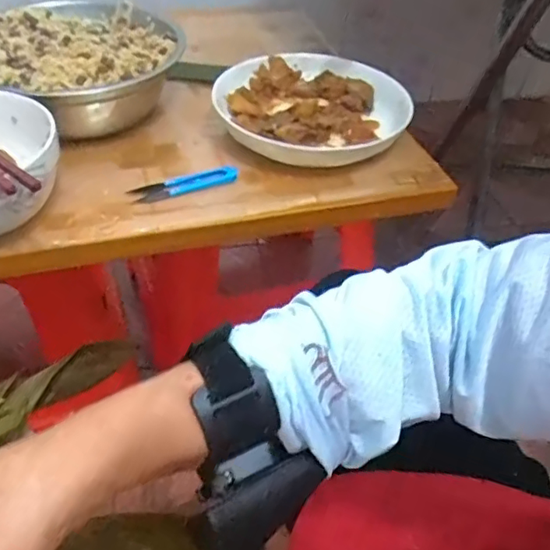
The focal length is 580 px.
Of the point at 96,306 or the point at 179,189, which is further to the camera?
the point at 96,306

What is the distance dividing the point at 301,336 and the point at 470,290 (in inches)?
3.53

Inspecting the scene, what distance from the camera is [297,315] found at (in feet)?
0.936

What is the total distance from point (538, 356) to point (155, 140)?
451 millimetres

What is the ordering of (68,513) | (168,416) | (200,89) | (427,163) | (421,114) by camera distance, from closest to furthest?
1. (68,513)
2. (168,416)
3. (427,163)
4. (200,89)
5. (421,114)

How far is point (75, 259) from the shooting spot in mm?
492

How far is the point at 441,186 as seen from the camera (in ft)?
1.891

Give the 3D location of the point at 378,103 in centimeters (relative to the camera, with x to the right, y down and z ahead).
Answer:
(11.6, -19.4, 65.7)

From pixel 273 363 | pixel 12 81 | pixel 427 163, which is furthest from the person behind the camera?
pixel 427 163

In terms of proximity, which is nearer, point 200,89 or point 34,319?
point 200,89

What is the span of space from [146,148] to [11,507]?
43.9 centimetres

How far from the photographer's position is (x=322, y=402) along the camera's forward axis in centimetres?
27.6

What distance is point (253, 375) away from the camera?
26.3 cm

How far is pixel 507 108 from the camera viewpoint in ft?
6.516

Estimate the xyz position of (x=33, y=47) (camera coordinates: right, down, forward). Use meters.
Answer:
(-0.233, -0.220, 0.563)

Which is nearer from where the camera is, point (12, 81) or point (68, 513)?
point (68, 513)

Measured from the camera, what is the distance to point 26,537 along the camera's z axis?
0.209 meters

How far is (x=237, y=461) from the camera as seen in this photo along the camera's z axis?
0.883 feet

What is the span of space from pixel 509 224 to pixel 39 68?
47.42 inches

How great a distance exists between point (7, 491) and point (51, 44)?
0.480 m

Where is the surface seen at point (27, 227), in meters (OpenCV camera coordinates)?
(-0.205, -0.040, 0.483)

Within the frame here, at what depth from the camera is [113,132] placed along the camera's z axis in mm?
598

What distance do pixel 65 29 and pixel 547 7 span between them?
0.793 m
